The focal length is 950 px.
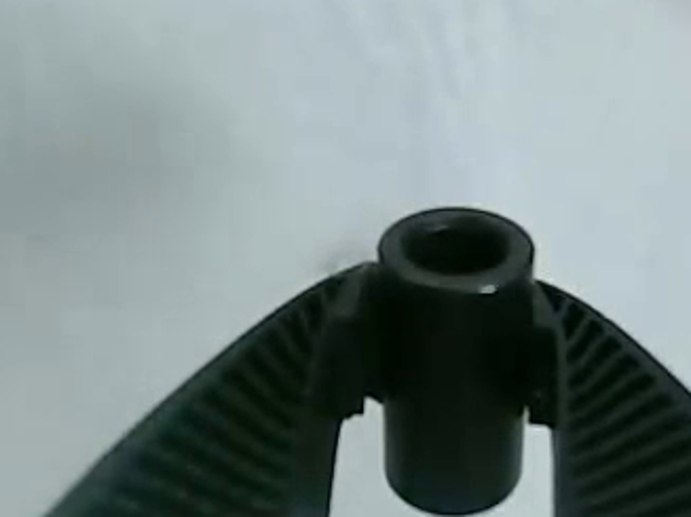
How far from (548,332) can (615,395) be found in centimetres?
1.8

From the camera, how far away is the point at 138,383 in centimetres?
21.9

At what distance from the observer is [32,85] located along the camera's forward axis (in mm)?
215

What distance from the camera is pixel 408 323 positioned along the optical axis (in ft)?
0.412

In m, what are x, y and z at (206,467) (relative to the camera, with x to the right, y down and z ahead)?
(-0.013, 0.021, 0.100)

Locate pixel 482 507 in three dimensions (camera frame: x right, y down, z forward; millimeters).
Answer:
(20, 36, 140)

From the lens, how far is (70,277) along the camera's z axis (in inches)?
8.55

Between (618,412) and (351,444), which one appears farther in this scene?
(351,444)

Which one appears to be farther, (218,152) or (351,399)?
(218,152)

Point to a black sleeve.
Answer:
[459,273]

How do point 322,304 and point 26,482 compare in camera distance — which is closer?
point 322,304

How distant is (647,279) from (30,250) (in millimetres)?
137

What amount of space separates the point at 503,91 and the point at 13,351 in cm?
12.0

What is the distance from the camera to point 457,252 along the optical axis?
0.456 ft

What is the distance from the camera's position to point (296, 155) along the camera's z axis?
216 mm

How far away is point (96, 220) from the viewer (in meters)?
0.216

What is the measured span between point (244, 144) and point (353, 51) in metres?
0.032

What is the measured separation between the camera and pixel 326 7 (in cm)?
21.4
